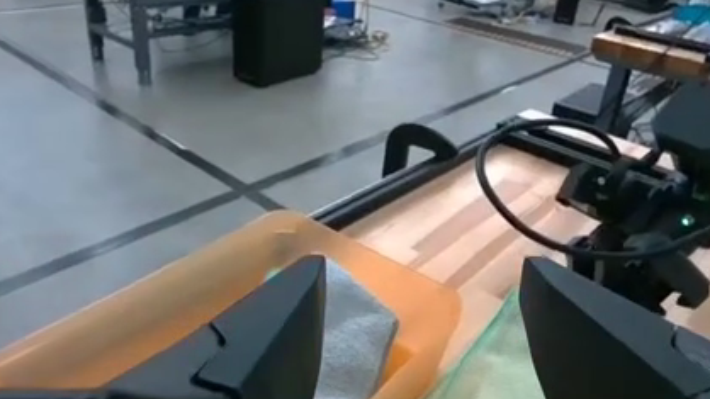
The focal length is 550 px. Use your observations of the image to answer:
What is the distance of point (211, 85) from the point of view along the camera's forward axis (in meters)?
3.467

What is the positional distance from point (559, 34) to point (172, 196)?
13.836 ft

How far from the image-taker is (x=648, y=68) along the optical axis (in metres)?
1.561

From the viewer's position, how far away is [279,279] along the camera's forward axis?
9.2 centimetres

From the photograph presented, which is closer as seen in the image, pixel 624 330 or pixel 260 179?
pixel 624 330

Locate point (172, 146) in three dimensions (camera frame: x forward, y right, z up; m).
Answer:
(2.682, -0.874, 0.254)

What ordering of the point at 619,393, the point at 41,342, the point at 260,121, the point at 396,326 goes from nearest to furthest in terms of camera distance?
the point at 619,393, the point at 41,342, the point at 396,326, the point at 260,121

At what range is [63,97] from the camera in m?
3.121

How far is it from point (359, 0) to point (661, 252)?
505.1 cm

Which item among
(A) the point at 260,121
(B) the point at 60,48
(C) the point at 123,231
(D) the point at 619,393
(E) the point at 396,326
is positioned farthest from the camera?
(B) the point at 60,48

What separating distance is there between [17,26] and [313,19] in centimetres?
235.6

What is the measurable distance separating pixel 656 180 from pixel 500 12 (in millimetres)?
5591

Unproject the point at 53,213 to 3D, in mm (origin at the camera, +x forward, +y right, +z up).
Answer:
(2122, -1134, -51)

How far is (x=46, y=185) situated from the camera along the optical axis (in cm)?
229.1

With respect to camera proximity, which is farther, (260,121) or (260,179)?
(260,121)

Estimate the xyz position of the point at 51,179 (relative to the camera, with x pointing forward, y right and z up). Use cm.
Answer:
(233.6, -125.6, 8.5)

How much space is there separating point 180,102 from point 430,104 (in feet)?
4.931

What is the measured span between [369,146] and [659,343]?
2789 millimetres

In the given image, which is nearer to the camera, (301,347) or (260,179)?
(301,347)

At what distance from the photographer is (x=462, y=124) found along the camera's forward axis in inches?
126.22

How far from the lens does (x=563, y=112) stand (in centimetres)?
214.7

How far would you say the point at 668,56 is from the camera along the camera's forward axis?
4.984 ft

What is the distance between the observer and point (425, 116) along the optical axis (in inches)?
129.16
